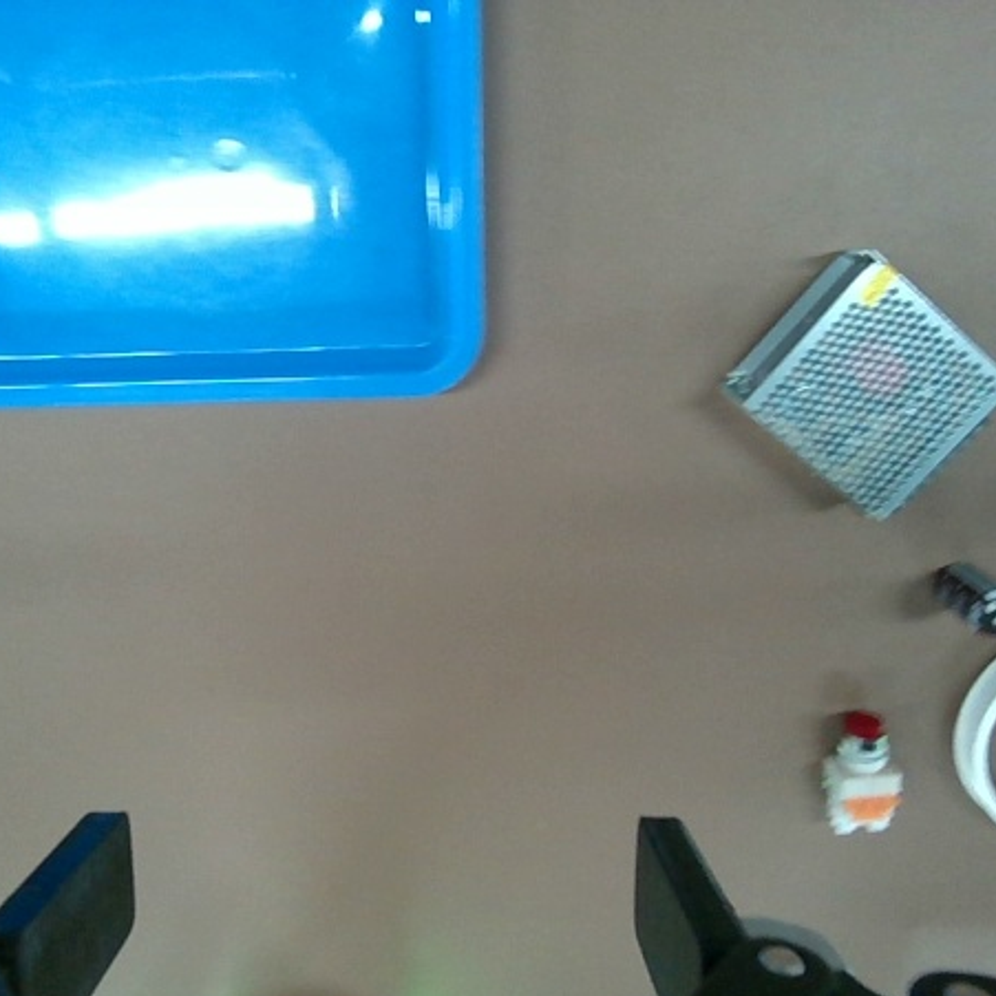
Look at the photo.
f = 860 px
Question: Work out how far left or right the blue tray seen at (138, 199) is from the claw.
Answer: 15.9 cm left

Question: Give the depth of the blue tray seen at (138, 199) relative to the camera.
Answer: 47.8 cm

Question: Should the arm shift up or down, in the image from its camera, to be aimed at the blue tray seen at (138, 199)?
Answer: Up

